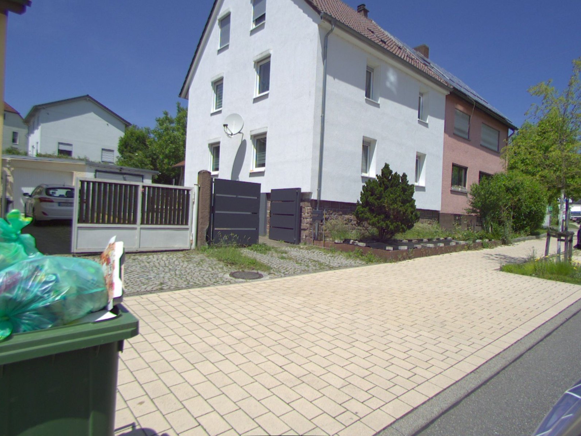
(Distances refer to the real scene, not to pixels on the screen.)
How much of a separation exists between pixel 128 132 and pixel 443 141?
3392 centimetres

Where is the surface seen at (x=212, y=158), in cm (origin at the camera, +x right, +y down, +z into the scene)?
(-361, -265, 1659)

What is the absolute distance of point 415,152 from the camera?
15536 millimetres

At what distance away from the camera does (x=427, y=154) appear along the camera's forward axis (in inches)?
640

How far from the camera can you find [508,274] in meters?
8.39

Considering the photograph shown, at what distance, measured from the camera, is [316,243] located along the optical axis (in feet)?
37.8

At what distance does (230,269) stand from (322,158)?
18.4 ft

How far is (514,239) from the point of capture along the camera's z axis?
15720mm

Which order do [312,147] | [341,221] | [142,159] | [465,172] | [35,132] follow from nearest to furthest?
1. [312,147]
2. [341,221]
3. [465,172]
4. [142,159]
5. [35,132]

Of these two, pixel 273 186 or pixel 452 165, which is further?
pixel 452 165

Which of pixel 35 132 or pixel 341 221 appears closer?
pixel 341 221

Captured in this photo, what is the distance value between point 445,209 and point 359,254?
952cm

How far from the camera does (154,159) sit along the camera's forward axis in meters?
38.9

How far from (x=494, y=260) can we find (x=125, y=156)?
37166mm

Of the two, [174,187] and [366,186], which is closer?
[174,187]

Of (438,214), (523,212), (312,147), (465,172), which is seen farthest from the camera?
(465,172)

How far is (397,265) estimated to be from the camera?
8970mm

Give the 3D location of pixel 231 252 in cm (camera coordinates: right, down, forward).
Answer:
(-141, 79, 860)

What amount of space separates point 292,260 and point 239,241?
187 cm

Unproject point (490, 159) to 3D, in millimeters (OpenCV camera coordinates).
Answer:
(11903, -3338, 21531)

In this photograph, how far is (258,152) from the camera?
1417 cm

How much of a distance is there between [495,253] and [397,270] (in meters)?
5.79

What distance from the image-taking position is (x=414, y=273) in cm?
787
